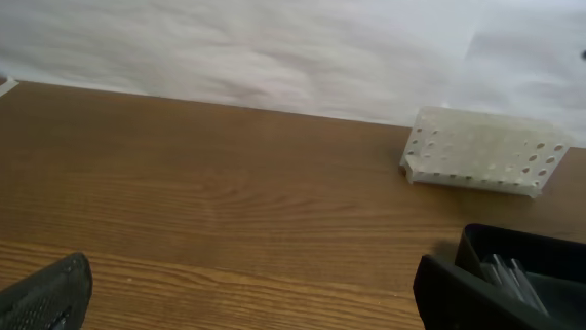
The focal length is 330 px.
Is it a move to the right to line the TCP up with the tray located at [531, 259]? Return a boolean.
true

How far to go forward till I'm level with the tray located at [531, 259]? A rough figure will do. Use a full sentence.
The tray located at [531, 259] lies ahead of the gripper tips, along the gripper axis, by 20 cm.

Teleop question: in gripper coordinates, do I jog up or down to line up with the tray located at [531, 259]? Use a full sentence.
In the gripper frame, pointing straight at the tray located at [531, 259] requires the gripper to move down.

